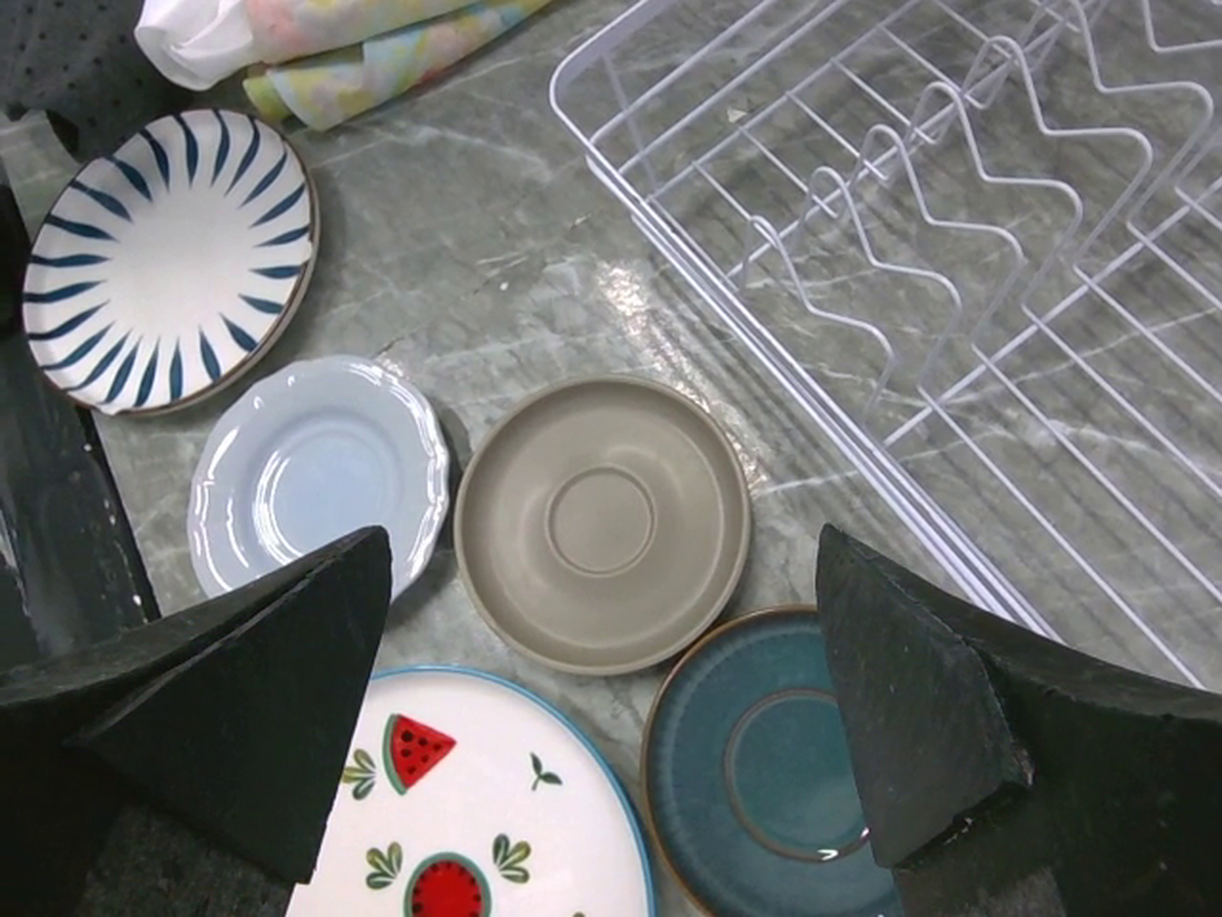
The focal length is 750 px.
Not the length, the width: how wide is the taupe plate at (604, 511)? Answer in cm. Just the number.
14.2
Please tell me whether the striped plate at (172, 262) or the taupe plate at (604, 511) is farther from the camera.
striped plate
